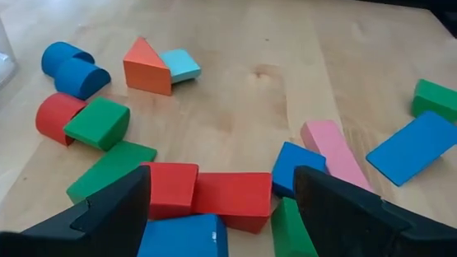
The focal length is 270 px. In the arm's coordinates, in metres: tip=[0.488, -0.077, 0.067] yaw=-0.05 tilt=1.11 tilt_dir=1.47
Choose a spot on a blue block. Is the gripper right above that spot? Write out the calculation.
Blue block: pixel (179, 247)
Spot straight below the gripper: (207, 227)
Gap right in the picture ≈ -0.014 m
Gap up in the picture ≈ -0.009 m
Picture right, in the arm's axes = (cos(yaw), sin(yaw)) = (cos(-0.05), sin(-0.05)) = (0.999, -0.050)
Picture up, in the arm's axes = (-sin(yaw), cos(yaw)) = (0.050, 0.999)
Move = gap right × picture right + gap up × picture up = -0.014 × (0.999, -0.050) + (-0.009) × (0.050, 0.999) = (-0.014, -0.008) m
Goal = tip + move = (0.488, -0.077) + (-0.014, -0.008) = (0.474, -0.085) m
Length of the move = √((-0.014)² + (-0.008)²) = 0.016 m
Lined up (within 0.02 m)? 0.016 < 0.02, so yes
